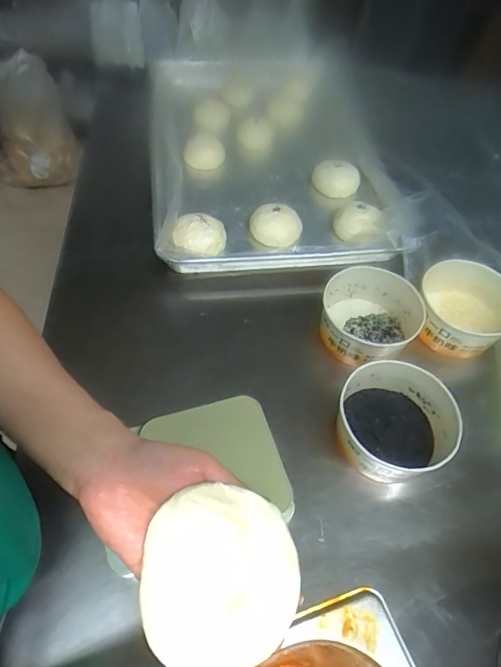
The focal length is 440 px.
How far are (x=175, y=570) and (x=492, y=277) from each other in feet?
1.821

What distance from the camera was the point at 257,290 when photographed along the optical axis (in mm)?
686

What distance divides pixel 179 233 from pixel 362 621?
538 millimetres

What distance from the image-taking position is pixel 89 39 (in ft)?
6.522

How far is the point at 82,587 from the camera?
16.74 inches

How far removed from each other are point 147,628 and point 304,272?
514 mm

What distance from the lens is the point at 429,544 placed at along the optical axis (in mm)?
459

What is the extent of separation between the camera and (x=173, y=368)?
0.597 meters

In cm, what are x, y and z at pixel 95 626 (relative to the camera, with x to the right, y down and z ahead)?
(-14.2, 26.9, 40.2)

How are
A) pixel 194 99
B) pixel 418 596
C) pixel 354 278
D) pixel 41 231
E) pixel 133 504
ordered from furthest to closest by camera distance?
1. pixel 41 231
2. pixel 194 99
3. pixel 354 278
4. pixel 418 596
5. pixel 133 504

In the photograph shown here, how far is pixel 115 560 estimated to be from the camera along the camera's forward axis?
41.8cm

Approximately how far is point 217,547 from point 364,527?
24.0cm

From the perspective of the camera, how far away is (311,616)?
297mm

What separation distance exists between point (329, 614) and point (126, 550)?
0.143 metres

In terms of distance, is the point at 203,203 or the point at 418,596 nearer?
the point at 418,596

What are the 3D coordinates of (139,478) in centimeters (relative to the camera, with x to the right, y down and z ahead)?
(-7.4, 9.7, 29.3)

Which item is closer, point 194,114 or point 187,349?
point 187,349

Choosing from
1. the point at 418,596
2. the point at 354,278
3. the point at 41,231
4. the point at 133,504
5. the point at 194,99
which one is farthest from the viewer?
the point at 41,231

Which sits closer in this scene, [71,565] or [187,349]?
[71,565]

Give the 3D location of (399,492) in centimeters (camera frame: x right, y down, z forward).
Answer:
(16.7, 17.7, 48.8)

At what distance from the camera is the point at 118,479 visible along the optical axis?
0.292 m

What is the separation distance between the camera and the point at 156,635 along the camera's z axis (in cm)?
27.3

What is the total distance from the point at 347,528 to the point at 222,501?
239 millimetres
